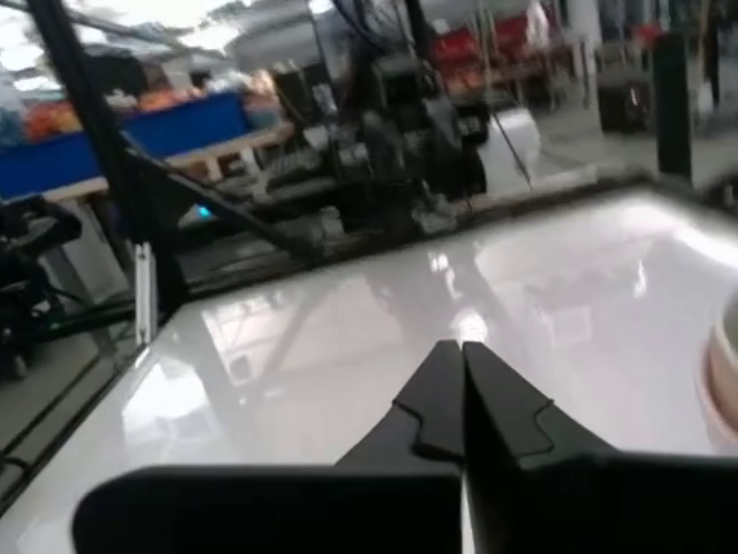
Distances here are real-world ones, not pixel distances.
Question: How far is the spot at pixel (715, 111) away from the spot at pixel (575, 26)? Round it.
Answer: Approx. 117 centimeters

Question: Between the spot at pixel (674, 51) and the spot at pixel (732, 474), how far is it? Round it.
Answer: Approx. 267 centimeters

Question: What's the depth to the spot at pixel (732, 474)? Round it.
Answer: Approx. 3 centimeters

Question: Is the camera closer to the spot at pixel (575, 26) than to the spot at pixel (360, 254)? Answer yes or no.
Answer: No

